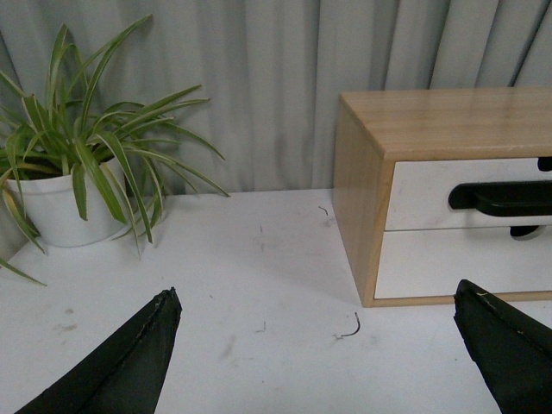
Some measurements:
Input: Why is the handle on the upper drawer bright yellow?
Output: The handle on the upper drawer is actually black, not yellow.
Input: Forward gap along the approach axis between gripper tips and the white-potted spider plant at (73, 185)?
Output: 11.5 inches
Input: is the white-potted spider plant at (73, 185) more right than the gripper fingers
(Y/N)
Output: N
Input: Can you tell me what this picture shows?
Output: A black two-fingered gripper faces a scuffed white tabletop with a leafy plant in a white pot on the left and a small wooden cabinet with white drawer fronts on the right, in front of a grey curtain.
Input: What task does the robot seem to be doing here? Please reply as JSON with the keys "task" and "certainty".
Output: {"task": "possibly approaching a small wooden cabinet to use its drawers", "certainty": "low"}
